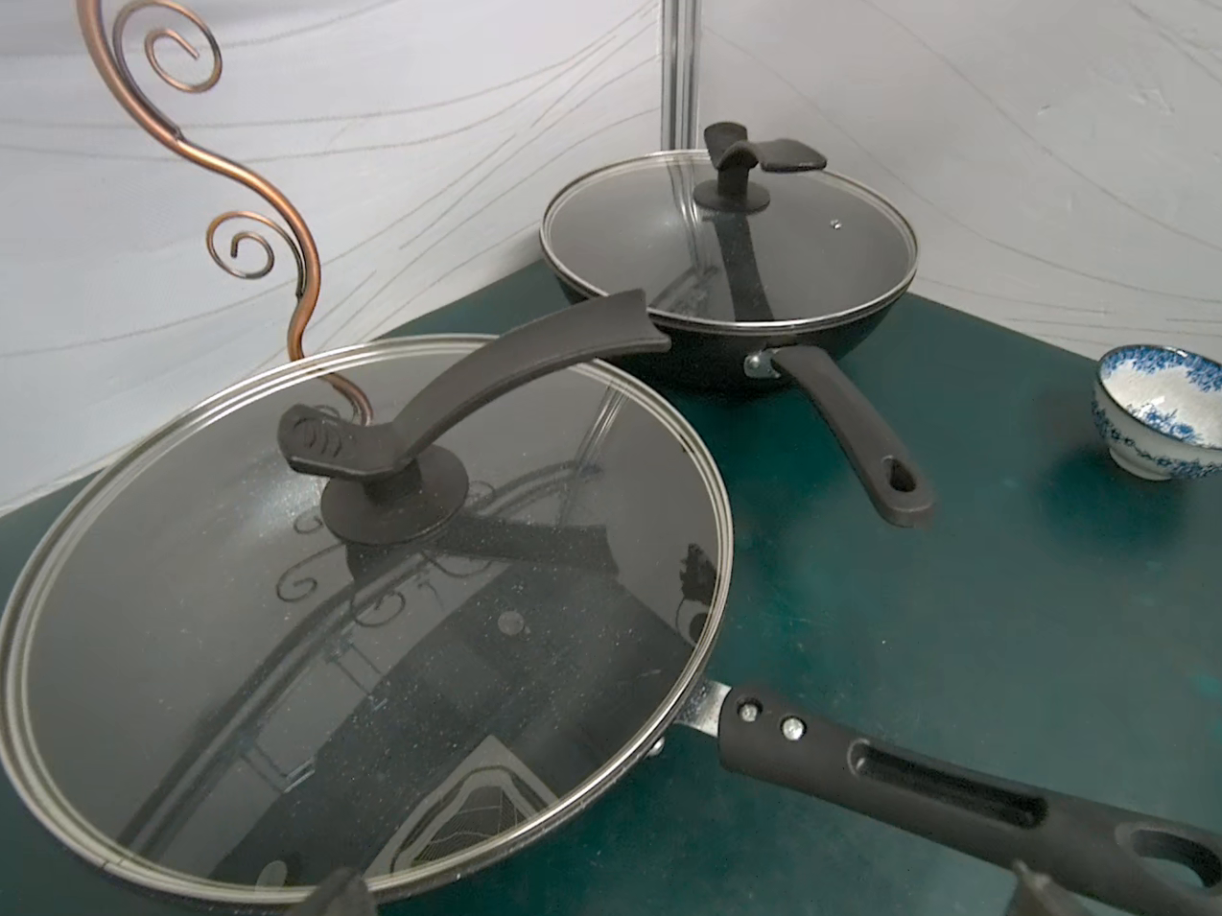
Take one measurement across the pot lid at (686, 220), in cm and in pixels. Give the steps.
Physical size ≈ 28.9 cm
Edges: (555, 196), (915, 262)
Size in pixels = sqrt((915 - 555)^2 + (262 - 196)^2) = 366 px
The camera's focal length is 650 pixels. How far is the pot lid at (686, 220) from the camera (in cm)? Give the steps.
Distance = focal length * physical size / size in pixels = 650 * 28.9 / 366 = 51.3 cm
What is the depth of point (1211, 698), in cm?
36.2
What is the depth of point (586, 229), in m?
0.519
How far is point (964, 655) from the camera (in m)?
0.374
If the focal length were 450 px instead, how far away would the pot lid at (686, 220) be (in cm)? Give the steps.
Distance = focal length * physical size / size in pixels = 450 * 28.9 / 366 = 35.5 cm
